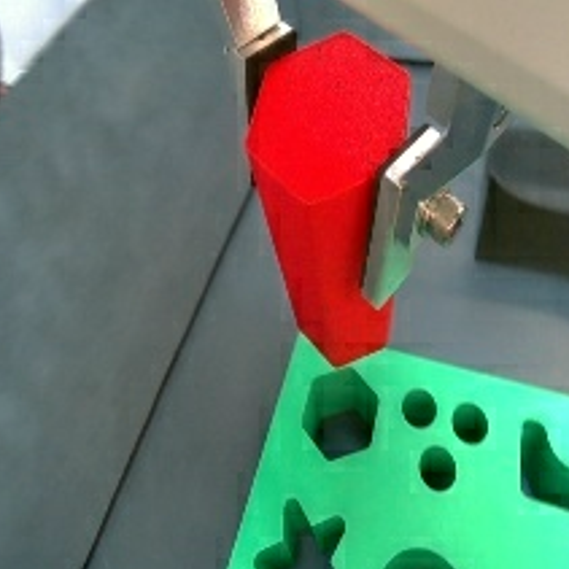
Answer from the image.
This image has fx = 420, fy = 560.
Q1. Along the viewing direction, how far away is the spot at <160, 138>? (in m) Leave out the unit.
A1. 0.424

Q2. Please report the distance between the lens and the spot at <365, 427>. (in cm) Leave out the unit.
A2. 31.6

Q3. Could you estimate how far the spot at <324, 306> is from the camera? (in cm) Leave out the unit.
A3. 14.9

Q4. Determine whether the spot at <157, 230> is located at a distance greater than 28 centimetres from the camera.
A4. yes

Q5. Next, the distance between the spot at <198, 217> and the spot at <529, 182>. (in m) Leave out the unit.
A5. 0.327

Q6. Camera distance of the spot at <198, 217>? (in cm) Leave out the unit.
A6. 43.1

